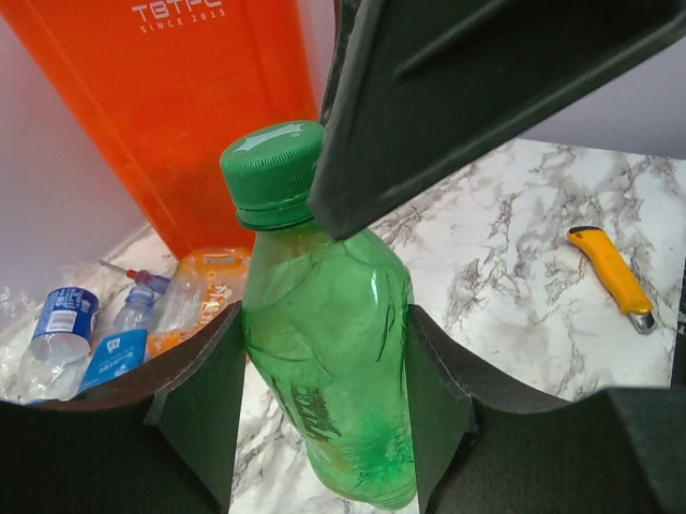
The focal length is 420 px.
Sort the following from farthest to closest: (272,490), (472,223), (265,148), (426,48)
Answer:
(472,223), (272,490), (265,148), (426,48)

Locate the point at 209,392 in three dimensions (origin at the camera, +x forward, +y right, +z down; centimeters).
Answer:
(9.9, -3.2, 3.1)

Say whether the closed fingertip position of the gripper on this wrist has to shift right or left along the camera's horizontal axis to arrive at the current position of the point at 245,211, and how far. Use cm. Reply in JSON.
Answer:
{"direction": "left", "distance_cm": 2.0}

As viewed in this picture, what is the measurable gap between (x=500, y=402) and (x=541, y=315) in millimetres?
421

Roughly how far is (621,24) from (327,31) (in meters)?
0.820

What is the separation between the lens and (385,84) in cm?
8.5

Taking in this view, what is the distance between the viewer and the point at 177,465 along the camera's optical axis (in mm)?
80

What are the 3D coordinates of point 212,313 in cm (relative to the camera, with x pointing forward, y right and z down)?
(46.6, -14.9, 5.7)

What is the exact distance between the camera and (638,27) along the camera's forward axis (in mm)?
78

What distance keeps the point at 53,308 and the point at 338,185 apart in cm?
53.7

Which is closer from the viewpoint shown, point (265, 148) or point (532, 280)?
point (265, 148)

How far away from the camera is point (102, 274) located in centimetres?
60.0

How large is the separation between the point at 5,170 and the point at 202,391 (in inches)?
23.73

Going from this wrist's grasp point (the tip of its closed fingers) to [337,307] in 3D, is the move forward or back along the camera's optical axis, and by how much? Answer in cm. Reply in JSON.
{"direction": "back", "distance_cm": 3.0}

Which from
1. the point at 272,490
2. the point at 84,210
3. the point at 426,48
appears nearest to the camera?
the point at 426,48

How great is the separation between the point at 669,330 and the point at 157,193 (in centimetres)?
56.4

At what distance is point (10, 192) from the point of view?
53.2cm

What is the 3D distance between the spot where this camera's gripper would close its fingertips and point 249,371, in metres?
0.335

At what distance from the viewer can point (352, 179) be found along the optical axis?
0.285 ft

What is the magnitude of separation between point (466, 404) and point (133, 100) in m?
0.447

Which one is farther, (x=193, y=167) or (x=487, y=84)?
(x=193, y=167)

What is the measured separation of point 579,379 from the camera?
15.26 inches

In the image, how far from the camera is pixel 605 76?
0.266 ft

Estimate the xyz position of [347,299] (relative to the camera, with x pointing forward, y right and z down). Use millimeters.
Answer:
(119, 0, 10)

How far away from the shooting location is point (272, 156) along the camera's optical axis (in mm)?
100

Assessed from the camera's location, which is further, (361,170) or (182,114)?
(182,114)

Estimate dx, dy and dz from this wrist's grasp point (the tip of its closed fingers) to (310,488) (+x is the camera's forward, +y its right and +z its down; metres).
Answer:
(0.208, -0.024, 0.176)
